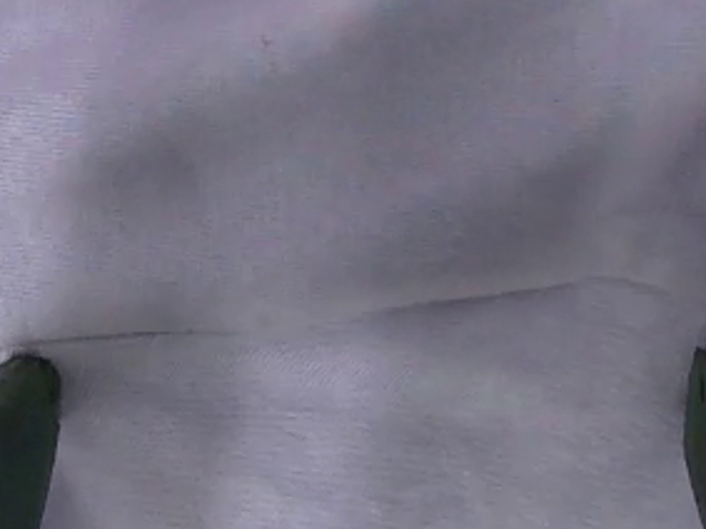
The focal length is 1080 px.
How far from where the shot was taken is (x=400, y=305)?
14.4cm

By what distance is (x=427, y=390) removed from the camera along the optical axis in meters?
0.147

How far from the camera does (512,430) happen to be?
14.8 cm

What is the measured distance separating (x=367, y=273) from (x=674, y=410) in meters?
0.046

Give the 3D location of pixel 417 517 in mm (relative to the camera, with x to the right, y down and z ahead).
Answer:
(9, 36, 152)

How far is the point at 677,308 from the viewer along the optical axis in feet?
0.467

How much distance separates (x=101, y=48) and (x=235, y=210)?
0.026m

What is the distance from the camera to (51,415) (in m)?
0.145

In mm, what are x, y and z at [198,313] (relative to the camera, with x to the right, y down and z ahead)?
(-21, 6, 145)

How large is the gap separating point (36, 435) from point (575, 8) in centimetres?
8.7

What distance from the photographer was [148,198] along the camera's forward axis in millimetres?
140

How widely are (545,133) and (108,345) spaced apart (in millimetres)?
65

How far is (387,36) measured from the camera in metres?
0.133

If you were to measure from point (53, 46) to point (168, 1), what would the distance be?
0.052ft

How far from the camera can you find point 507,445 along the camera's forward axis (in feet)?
0.488

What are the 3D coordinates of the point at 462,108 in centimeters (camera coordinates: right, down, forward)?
(1.4, -2.0, 13.5)

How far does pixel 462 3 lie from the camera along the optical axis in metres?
0.131

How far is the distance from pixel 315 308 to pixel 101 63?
0.042 meters
